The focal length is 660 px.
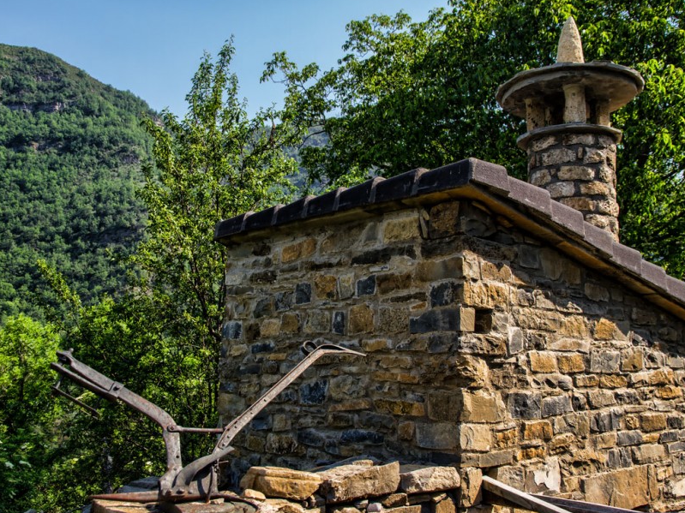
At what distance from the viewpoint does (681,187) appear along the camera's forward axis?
474 inches

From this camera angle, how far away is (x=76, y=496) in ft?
43.9

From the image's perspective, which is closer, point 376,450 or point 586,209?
point 376,450

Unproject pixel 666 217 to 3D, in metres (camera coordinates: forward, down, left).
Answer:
(11.92, -0.70, -5.90)

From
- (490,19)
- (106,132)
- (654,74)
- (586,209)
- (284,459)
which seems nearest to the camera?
(284,459)

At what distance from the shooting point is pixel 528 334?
13.4 ft

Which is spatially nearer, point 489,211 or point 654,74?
point 489,211

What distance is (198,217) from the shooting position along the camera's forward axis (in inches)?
454

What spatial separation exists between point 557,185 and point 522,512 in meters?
4.02

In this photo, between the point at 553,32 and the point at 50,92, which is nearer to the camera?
the point at 553,32

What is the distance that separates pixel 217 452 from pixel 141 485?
2.75m

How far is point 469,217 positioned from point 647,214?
9.15m

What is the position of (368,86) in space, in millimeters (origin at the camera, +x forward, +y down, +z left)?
(15261, -3945, -596)

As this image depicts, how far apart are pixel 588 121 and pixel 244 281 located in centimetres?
418

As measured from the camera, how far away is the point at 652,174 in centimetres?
1128

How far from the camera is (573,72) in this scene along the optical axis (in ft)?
22.3

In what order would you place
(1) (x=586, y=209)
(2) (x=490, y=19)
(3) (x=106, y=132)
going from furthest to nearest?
(3) (x=106, y=132) → (2) (x=490, y=19) → (1) (x=586, y=209)

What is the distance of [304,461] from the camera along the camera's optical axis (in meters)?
4.60

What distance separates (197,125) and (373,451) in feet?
31.5

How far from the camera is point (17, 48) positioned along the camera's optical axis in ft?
123

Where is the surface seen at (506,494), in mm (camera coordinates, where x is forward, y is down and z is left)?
(3620, 1315, -904)

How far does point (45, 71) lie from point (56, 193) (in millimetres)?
12347

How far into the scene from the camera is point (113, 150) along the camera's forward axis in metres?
32.9
